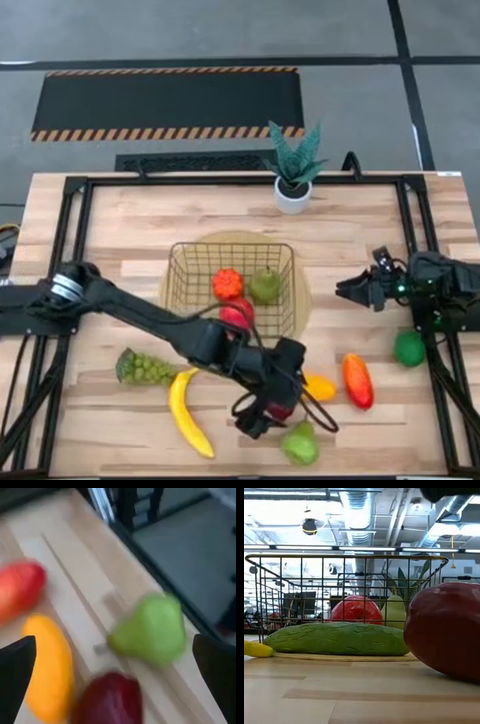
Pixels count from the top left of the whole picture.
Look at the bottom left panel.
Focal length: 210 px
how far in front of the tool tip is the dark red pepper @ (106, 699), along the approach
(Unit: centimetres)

4.9

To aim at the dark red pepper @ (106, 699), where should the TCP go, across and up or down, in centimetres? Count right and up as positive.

+0.0, -8.2

